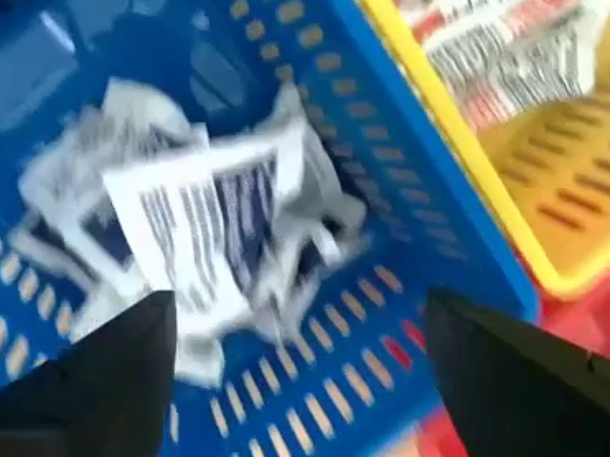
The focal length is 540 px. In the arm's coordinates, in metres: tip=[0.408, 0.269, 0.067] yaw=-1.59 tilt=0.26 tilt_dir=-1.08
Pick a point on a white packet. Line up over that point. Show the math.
White packet: pixel (200, 200)
Going straight down, the gripper lands at: (264, 267)
Gap right in the picture ≈ -0.015 m
Gap up in the picture ≈ 0.018 m
Picture right, in the arm's axes = (cos(yaw), sin(yaw)) = (cos(-1.59), sin(-1.59)) = (-0.019, -1.000)
Picture up, in the arm's axes = (-sin(yaw), cos(yaw)) = (1.000, -0.019)
Move = gap right × picture right + gap up × picture up = -0.015 × (-0.019, -1.000) + 0.018 × (1.000, -0.019) = (0.018, 0.015) m
New position = tip + move = (0.408, 0.269) + (0.018, 0.015) = (0.426, 0.284) m
Length of the move = √(0.018² + 0.015²) = 0.023 m
Already lined up (within 0.02 m)? 0.023 ≥ 0.02, so no
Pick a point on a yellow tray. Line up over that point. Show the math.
Yellow tray: pixel (589, 169)
Going straight down, the gripper lands at: (264, 267)
Gap right in the picture ≈ 0.096 m
Gap up in the picture ≈ 0.021 m
Picture right, in the arm's axes = (cos(yaw), sin(yaw)) = (cos(-1.59), sin(-1.59)) = (-0.019, -1.000)
Picture up, in the arm's axes = (-sin(yaw), cos(yaw)) = (1.000, -0.019)
Move = gap right × picture right + gap up × picture up = 0.096 × (-0.019, -1.000) + 0.021 × (1.000, -0.019) = (0.019, -0.096) m
New position = tip + move = (0.408, 0.269) + (0.019, -0.096) = (0.427, 0.173) m
Length of the move = √(0.019² + (-0.096)²) = 0.098 m
Already lined up (within 0.02 m)? 0.098 ≥ 0.02, so no
